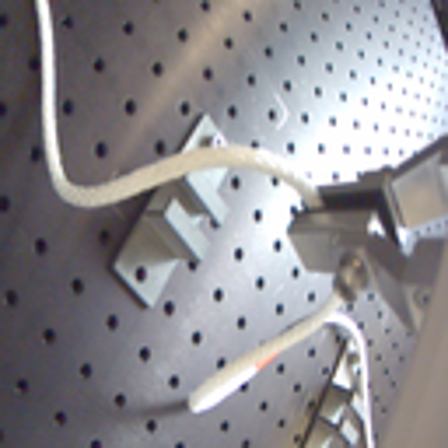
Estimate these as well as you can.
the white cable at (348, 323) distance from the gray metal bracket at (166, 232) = 0.178 m
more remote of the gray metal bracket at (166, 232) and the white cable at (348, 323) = The white cable
